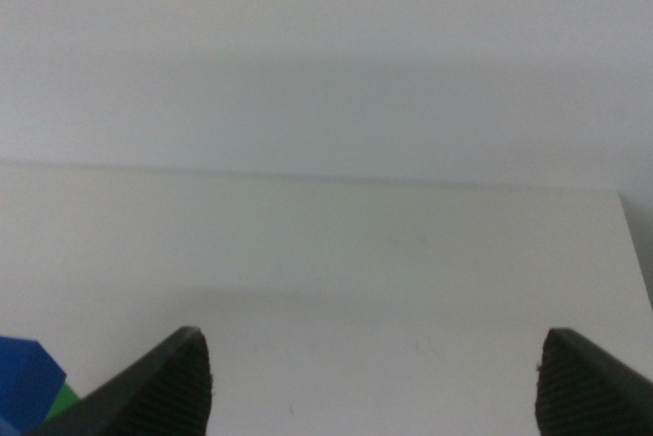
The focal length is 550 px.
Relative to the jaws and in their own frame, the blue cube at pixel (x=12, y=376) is two hundred twenty-three millimetres to the left, one hundred forty-six millimetres down and one hundred ninety-six millimetres forward.
